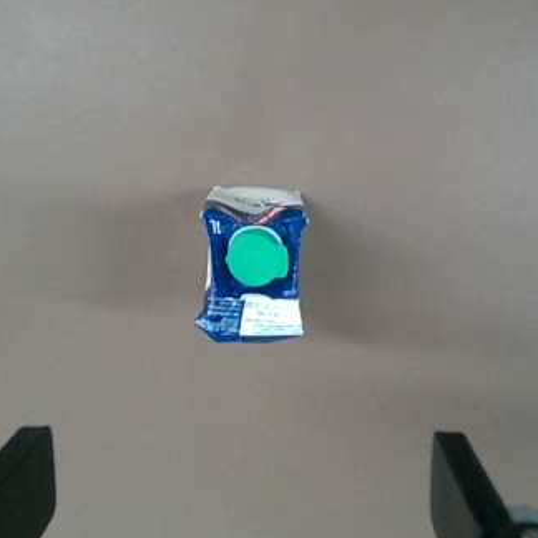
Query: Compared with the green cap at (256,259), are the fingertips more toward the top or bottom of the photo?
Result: Bottom
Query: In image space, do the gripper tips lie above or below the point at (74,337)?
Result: Below
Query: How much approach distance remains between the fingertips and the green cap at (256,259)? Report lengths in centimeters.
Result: Around 19.5 cm
